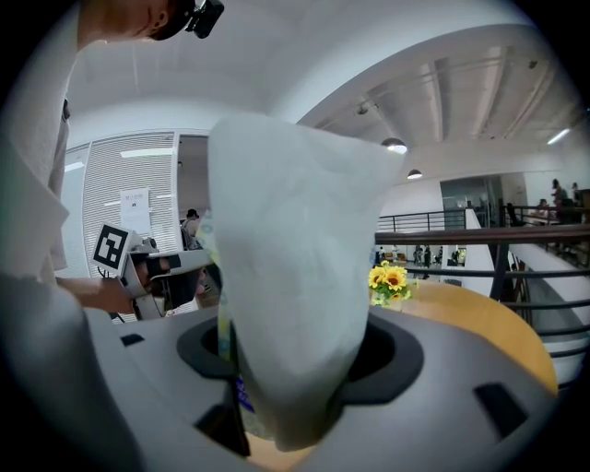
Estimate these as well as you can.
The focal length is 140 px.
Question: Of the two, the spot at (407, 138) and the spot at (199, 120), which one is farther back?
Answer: the spot at (407, 138)

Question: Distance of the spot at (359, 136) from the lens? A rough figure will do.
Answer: about 3.0 m

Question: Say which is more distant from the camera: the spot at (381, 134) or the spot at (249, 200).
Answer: the spot at (381, 134)

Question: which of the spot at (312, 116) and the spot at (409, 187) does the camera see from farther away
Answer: the spot at (409, 187)

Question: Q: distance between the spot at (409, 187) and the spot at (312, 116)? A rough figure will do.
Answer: about 4.8 m

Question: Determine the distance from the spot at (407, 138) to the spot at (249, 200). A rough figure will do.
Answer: about 5.1 m

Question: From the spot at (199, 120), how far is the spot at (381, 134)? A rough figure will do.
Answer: about 4.0 m

